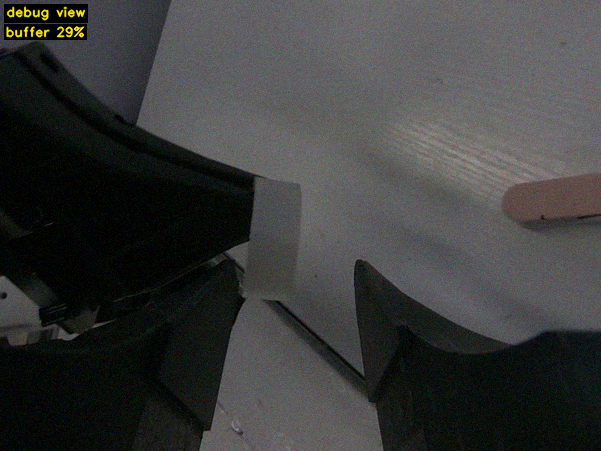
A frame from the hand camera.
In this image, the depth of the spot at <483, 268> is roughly 25 cm.
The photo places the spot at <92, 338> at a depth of 7 cm.
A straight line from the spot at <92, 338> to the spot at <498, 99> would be 27 cm long.
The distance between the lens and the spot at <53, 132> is 12 cm.
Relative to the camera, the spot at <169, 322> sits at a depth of 8 cm.
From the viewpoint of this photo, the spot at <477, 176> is 26 cm away.
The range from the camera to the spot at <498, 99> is 25 cm.
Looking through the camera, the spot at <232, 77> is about 43 cm away.
